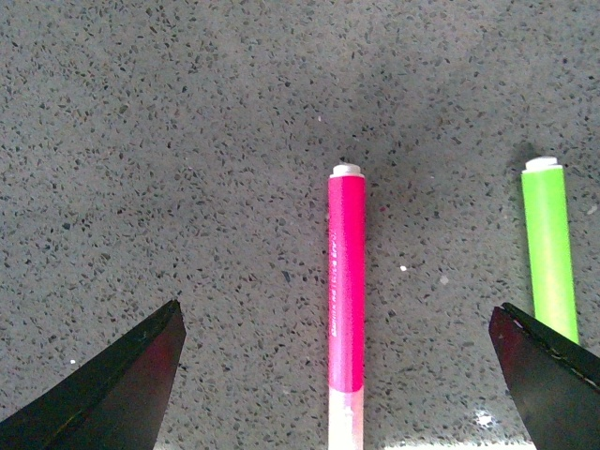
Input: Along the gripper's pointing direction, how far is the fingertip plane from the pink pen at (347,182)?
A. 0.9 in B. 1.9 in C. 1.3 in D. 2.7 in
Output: D
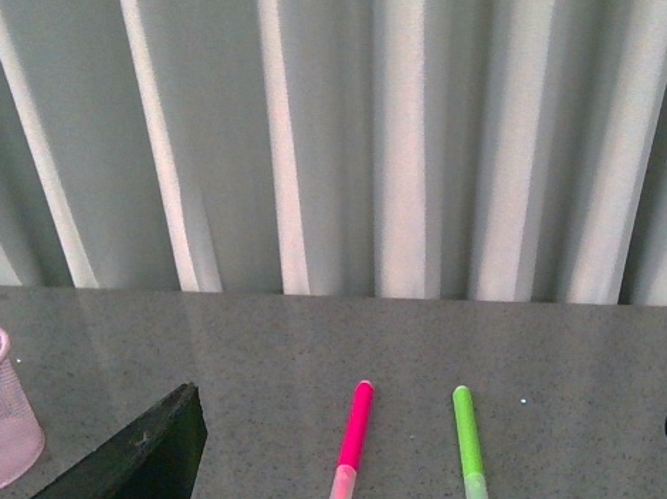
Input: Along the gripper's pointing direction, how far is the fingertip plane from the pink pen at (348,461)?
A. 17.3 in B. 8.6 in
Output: B
